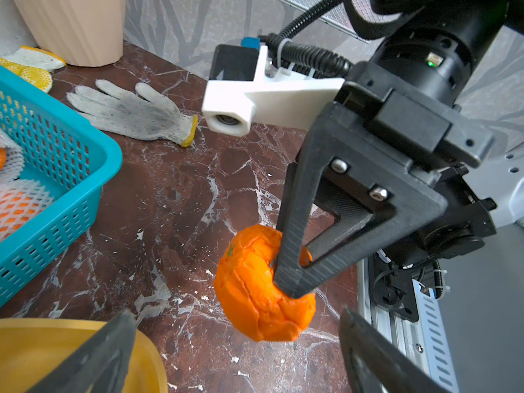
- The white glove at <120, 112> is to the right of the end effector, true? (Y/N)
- N
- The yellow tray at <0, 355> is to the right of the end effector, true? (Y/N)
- N
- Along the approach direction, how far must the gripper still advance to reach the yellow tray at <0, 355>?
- Around 4.2 centimeters to go.
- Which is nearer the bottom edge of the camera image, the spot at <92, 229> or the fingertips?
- The fingertips are closer to the bottom edge than the spot at <92, 229>.
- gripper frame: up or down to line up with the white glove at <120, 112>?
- The gripper should go up.
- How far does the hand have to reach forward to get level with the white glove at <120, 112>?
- Still 35.2 centimeters.
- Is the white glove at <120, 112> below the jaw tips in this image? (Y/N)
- N.
